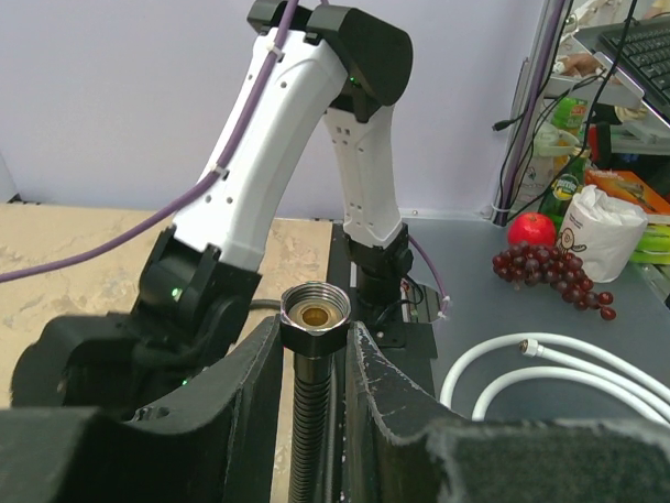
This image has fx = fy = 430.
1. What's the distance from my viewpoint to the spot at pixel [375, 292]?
The spot at pixel [375, 292] sits about 622 millimetres away.
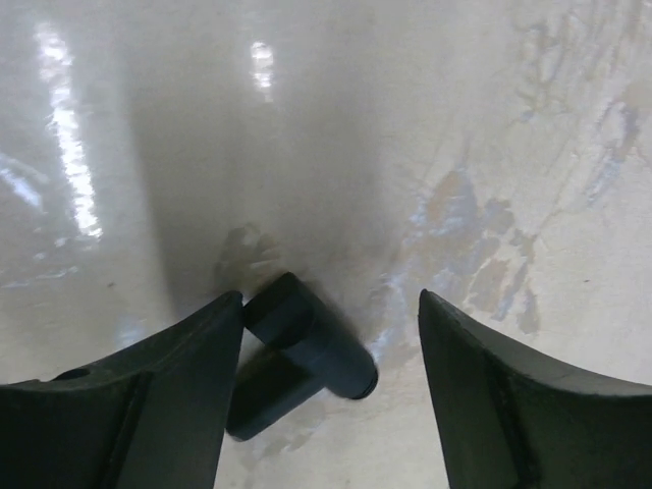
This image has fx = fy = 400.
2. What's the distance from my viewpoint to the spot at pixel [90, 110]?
The spot at pixel [90, 110] sits about 111 millimetres away.
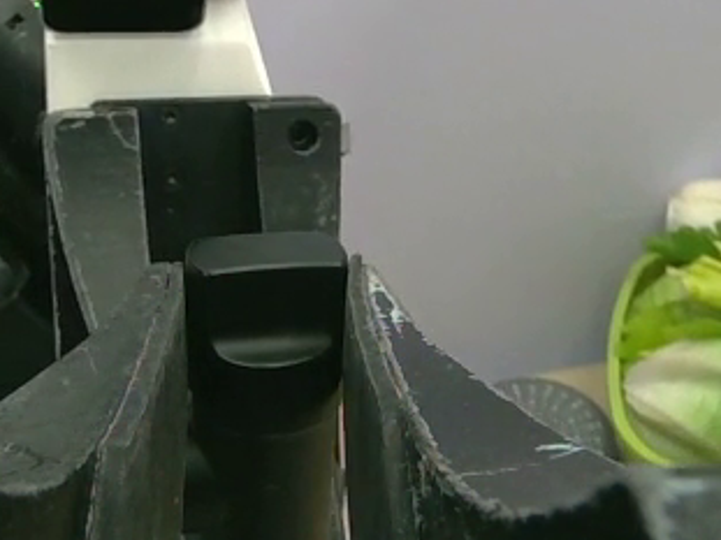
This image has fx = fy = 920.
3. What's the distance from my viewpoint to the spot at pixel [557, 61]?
The spot at pixel [557, 61] sits about 695 millimetres away.
